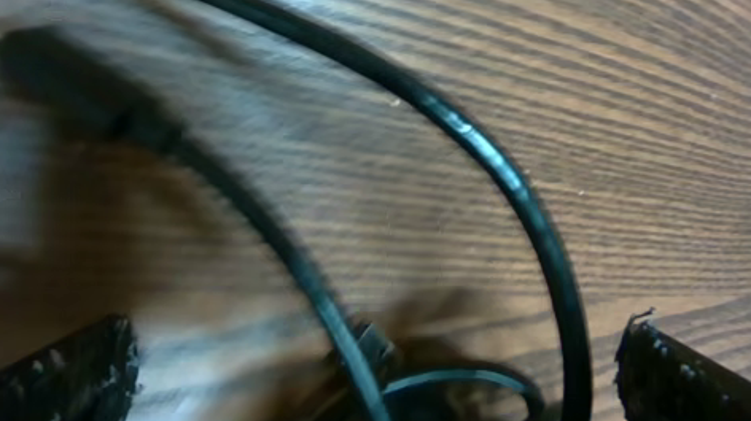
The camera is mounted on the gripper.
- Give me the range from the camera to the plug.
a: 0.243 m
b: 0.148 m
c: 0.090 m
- c
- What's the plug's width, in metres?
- 0.011 m
